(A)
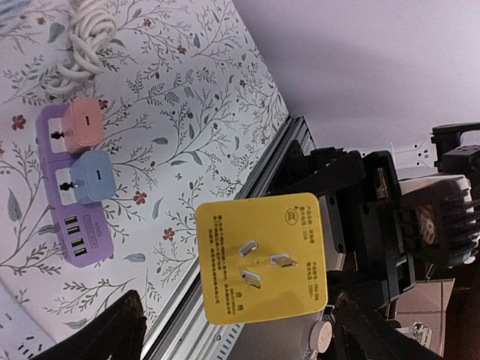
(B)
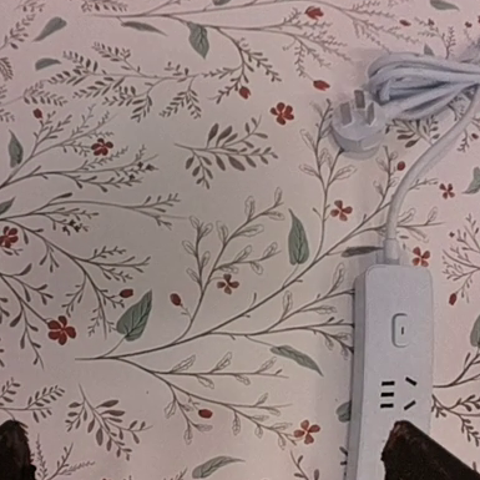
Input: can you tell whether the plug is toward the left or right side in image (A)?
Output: left
